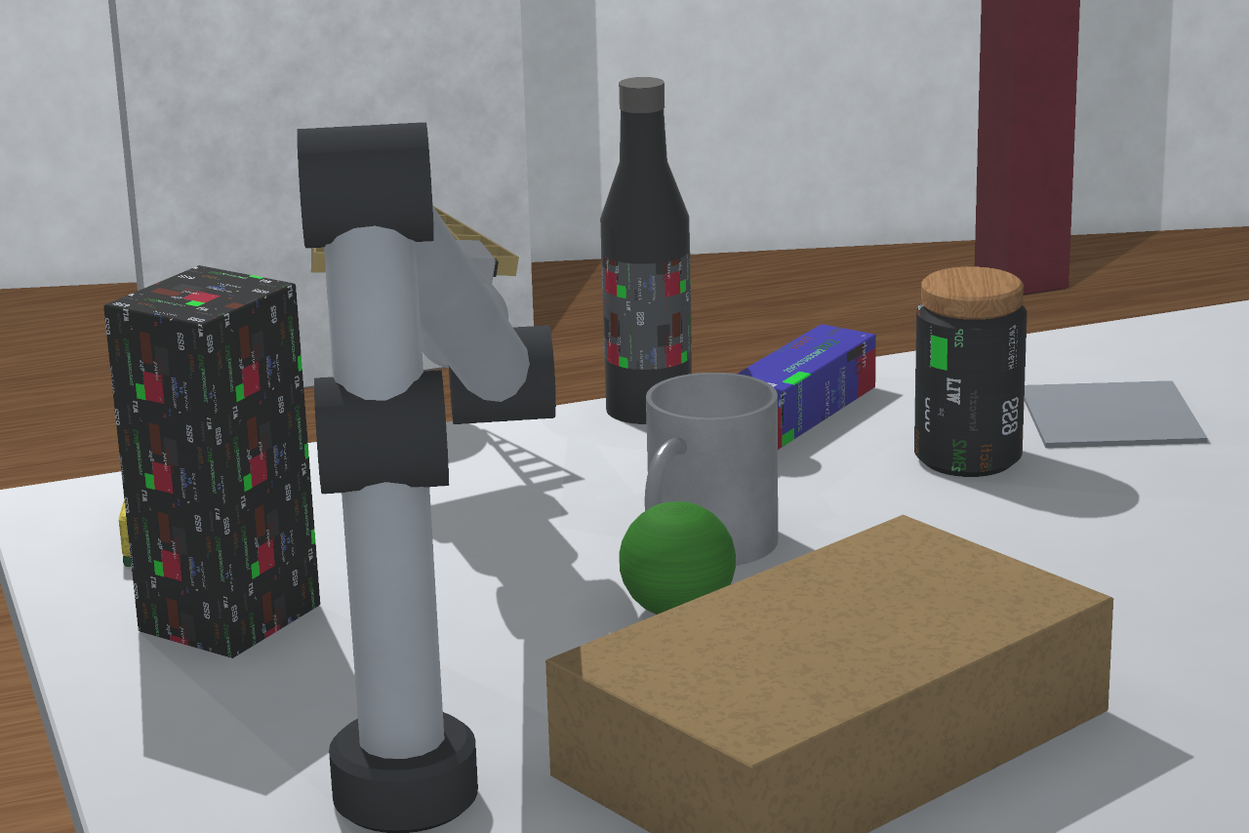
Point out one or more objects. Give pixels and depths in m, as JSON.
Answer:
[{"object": "ball", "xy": [675, 556], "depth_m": 1.419}, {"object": "tile", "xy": [1111, 415], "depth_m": 1.722}]

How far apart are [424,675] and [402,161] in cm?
25.2

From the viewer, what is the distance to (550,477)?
1656 mm

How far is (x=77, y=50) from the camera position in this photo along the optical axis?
160.50 inches

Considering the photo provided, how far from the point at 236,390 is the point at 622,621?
0.26 meters

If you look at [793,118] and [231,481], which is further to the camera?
[793,118]

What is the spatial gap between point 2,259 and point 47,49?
36.5cm

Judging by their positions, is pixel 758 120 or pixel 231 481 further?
pixel 758 120

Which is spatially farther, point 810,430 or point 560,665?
point 810,430

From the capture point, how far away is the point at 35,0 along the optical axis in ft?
13.26

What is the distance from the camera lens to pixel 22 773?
8.832ft

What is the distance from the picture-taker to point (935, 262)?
4.21 meters

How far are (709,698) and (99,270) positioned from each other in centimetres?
314.7

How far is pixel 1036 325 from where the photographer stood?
3913mm

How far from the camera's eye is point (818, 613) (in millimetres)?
1308

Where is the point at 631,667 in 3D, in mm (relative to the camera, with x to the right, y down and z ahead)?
(4, 124, 1256)

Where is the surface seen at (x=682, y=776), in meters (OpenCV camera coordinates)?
(0.027, 0.170, 1.205)

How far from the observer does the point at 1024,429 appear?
171.1cm
